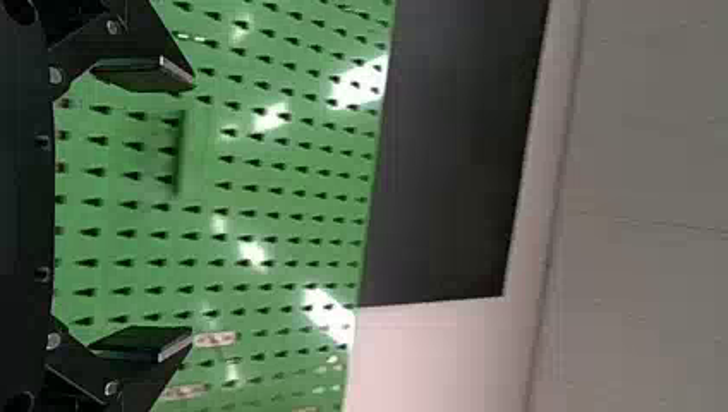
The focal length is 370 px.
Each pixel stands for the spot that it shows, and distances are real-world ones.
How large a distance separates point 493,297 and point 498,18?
87.5cm

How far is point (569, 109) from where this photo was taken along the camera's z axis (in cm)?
135.2

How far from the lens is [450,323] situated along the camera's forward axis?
1156mm

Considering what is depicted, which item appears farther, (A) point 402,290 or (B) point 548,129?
(B) point 548,129

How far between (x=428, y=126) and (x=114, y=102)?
27.91 inches

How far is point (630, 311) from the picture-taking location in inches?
44.81

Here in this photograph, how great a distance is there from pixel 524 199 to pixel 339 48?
0.837 meters

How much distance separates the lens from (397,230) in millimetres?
997

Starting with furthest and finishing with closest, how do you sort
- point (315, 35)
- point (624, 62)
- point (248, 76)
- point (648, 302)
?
point (624, 62)
point (648, 302)
point (315, 35)
point (248, 76)

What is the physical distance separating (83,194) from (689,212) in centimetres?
143.6

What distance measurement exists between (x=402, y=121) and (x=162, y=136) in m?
0.562

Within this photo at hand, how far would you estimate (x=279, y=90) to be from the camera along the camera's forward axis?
28.56 inches

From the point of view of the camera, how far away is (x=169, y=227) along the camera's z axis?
655 mm

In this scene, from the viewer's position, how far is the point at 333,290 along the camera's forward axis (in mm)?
837

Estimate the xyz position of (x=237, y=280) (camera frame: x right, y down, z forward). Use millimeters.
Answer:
(-250, 139, 725)

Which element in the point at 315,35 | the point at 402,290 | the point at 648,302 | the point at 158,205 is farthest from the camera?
the point at 648,302

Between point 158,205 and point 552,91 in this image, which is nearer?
point 158,205

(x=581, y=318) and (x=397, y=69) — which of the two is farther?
(x=581, y=318)

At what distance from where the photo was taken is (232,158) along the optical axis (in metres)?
0.699

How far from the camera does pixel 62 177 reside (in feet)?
1.878

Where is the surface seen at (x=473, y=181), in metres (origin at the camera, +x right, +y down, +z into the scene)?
(0.322, -0.085, 1.111)

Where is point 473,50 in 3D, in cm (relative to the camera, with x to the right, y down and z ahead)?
(30.4, -45.1, 104.5)

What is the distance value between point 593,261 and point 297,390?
3.403ft
